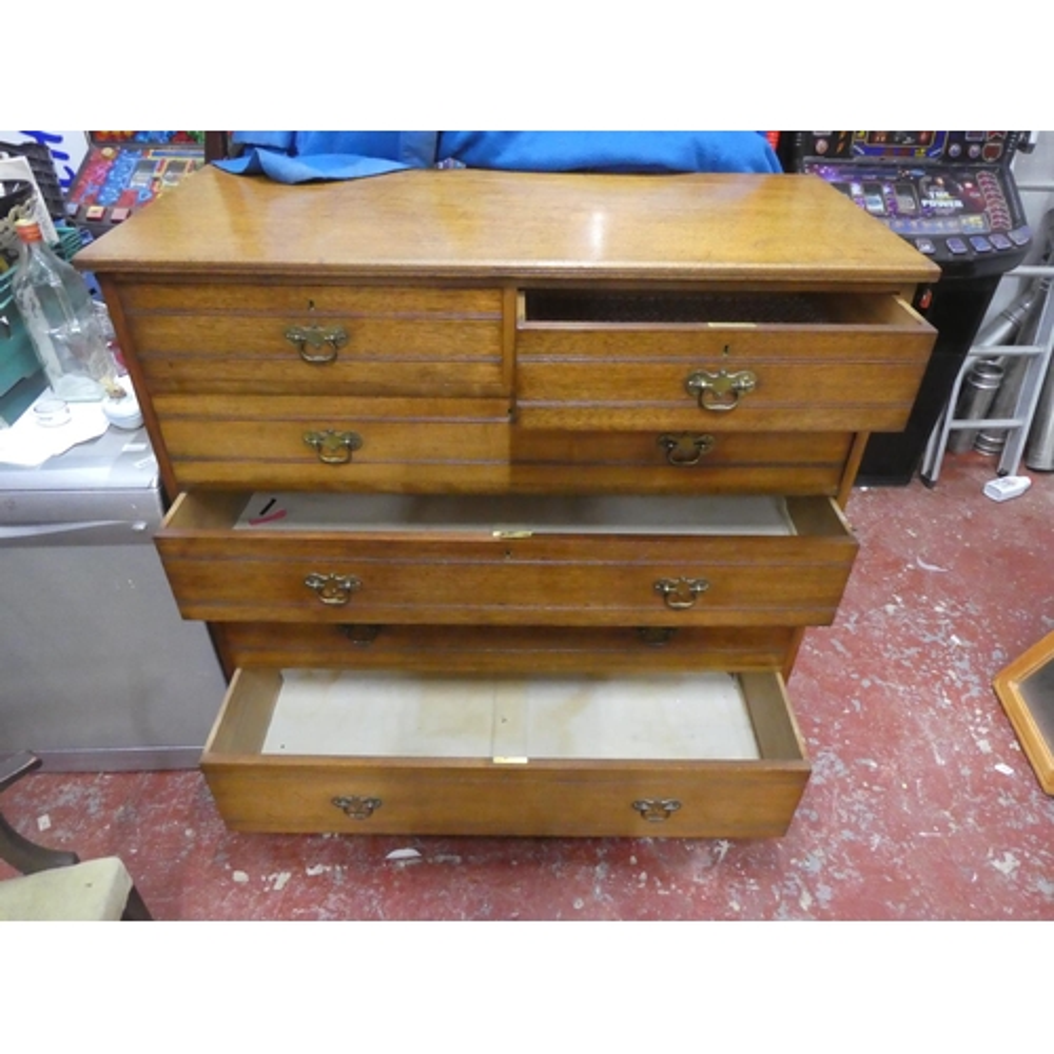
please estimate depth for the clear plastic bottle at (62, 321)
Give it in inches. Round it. 63 in
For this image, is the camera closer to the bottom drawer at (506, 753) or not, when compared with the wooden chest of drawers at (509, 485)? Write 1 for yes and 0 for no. 0
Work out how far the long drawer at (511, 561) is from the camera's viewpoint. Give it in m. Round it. 1.35 m
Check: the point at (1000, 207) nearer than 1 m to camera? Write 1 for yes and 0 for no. 0
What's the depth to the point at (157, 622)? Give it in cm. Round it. 154 cm
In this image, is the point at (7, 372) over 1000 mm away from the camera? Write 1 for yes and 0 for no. 1
